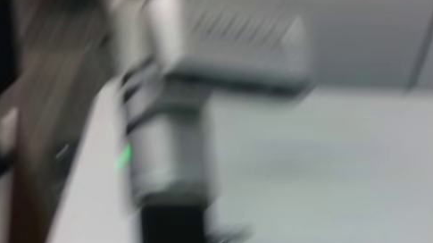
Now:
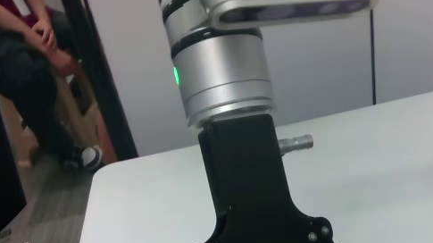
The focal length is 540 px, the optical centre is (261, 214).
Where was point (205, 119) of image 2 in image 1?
moved
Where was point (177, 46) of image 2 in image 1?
moved
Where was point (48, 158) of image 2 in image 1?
out of view
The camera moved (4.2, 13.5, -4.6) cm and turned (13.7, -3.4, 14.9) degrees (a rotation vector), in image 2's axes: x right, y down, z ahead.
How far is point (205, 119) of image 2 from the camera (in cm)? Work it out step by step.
Same point in image 1: it moved, so can't triangulate
Depth by eye ≈ 29.8 cm
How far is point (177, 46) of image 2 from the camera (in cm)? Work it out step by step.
Same point in image 1: it moved, so can't triangulate
Depth by eye ≈ 30.2 cm
